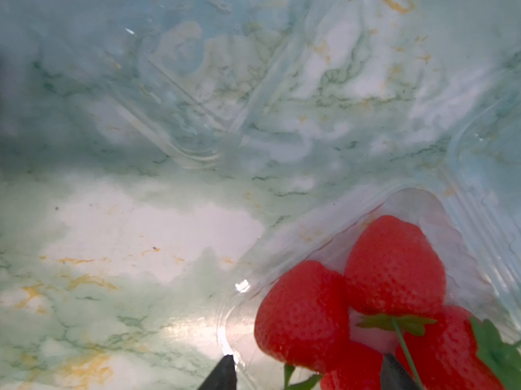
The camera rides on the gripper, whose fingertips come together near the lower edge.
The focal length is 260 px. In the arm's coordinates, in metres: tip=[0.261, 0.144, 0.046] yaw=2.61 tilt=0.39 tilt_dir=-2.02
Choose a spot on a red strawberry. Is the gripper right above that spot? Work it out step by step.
Red strawberry: at (300, 331)
Spot straight below the gripper: (300, 364)
Error right in the picture ≈ 0.000 m
Error up in the picture ≈ 0.012 m
Picture right, in the arm's axes = (cos(yaw), sin(yaw)) = (cos(2.61), sin(2.61)) = (-0.862, 0.507)
Picture up, in the arm's axes = (-sin(yaw), cos(yaw)) = (-0.507, -0.862)
Move = error right × picture right + error up × picture up = 0.000 × (-0.862, 0.507) + 0.012 × (-0.507, -0.862) = (-0.006, -0.010) m
Target = tip + move = (0.261, 0.144) + (-0.006, -0.010) = (0.255, 0.134) m
Distance to move = √((-0.006)² + (-0.010)²) = 0.012 m
Lined up (within 0.02 m)? 0.012 < 0.02, so yes
